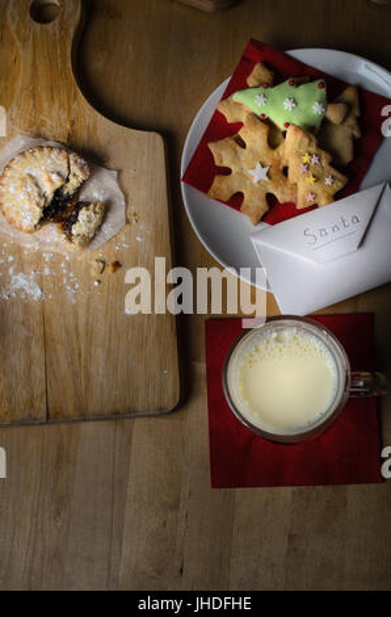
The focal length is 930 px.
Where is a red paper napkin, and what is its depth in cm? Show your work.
Pixel: (297, 458)
Edges: (209, 429), (377, 418)
Apparent span = sqrt((377 - 209)^2 + (429 - 418)^2) = 168 px
Actual span ≈ 12.4 cm
Depth = focal length * actual span / apparent span = 930 * 12.4 / 168 = 68.6 cm
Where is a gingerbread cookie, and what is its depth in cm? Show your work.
Pixel: (251, 170)
Edges: (247, 116), (263, 215)
Apparent span = sqrt((263 - 247)^2 + (215 - 116)^2) = 100 px
Actual span ≈ 7.5 cm
Depth = focal length * actual span / apparent span = 930 * 7.5 / 100 = 69.8 cm
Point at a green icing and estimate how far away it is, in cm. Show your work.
Pixel: (288, 103)
Edges: (234, 97), (326, 108)
Apparent span = sqrt((326 - 234)^2 + (108 - 97)^2) = 93 px
Actual span ≈ 6.7 cm
Depth = focal length * actual span / apparent span = 930 * 6.7 / 93 = 67.0 cm
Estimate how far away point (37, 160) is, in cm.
70.2
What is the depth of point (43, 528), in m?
0.70
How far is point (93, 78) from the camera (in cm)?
72.8
